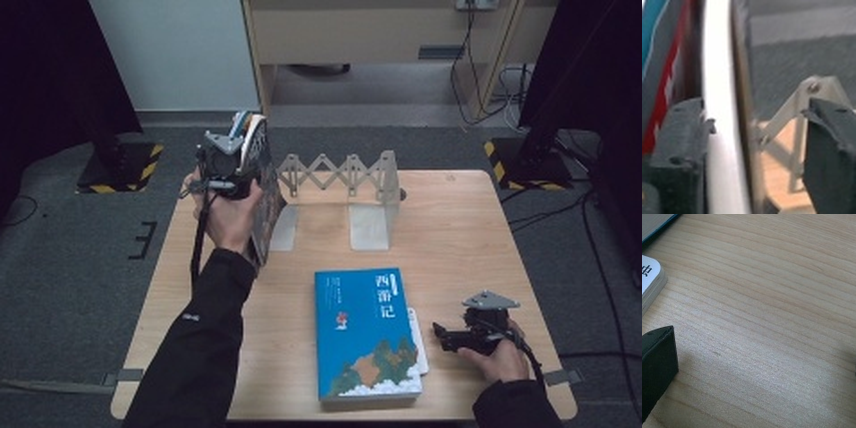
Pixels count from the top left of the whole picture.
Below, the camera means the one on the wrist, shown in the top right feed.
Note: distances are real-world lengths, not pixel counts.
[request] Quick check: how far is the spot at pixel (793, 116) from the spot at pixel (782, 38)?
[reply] 137.0 cm
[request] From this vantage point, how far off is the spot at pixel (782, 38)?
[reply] 164.4 cm
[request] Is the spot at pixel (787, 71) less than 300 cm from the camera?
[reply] Yes
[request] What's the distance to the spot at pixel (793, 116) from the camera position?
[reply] 30.8 cm
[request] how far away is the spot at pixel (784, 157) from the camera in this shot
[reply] 34.1 cm
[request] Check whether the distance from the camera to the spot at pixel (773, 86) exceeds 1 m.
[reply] Yes
